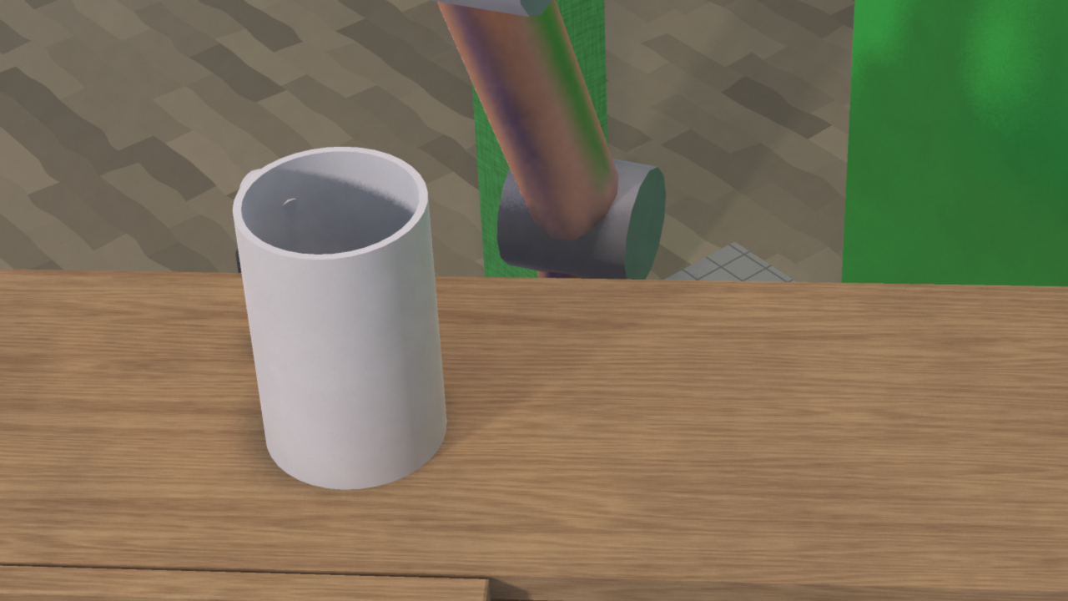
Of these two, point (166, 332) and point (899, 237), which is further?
point (899, 237)

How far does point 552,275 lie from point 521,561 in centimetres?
31.1

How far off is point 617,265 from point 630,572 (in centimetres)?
29.2

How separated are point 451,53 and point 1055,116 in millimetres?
1880

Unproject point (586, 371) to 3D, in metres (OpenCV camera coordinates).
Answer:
(0.021, 0.028, 0.937)

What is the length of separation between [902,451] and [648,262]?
0.28m

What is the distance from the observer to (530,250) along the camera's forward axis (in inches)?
44.50

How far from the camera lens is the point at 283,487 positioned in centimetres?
89.0

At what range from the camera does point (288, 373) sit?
2.821 ft

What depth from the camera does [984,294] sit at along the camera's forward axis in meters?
0.97

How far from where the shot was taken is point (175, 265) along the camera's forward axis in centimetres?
275.3

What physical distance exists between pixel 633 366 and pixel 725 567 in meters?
0.12

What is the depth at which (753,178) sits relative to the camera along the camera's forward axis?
2.85 m

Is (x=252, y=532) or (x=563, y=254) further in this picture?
(x=563, y=254)

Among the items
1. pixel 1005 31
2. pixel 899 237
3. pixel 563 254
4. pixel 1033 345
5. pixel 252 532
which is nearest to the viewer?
pixel 252 532

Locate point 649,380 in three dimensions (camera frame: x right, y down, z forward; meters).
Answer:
(0.045, 0.031, 0.931)

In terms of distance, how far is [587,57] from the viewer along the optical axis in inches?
91.78

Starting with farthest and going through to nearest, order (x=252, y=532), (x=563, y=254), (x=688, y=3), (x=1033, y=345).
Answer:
1. (x=688, y=3)
2. (x=563, y=254)
3. (x=1033, y=345)
4. (x=252, y=532)

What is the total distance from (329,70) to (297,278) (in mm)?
2275

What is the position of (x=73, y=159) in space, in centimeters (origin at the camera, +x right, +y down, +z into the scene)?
(-57.1, -17.4, 293.7)

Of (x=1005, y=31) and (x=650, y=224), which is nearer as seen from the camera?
(x=650, y=224)

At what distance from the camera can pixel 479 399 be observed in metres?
0.93

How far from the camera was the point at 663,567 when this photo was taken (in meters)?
0.85
